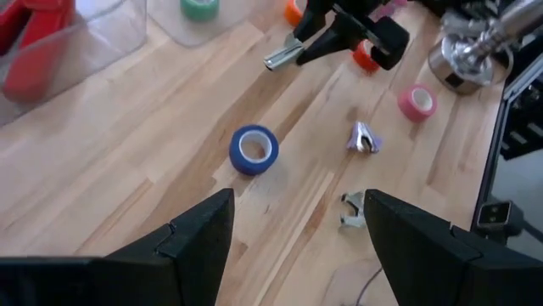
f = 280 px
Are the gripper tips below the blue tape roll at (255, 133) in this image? yes
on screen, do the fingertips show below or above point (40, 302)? above
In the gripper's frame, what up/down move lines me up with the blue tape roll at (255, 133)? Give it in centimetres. down by 3.8 cm
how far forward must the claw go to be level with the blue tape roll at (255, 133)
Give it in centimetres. 24.5 cm
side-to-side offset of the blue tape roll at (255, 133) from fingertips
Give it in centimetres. left by 3.3 cm
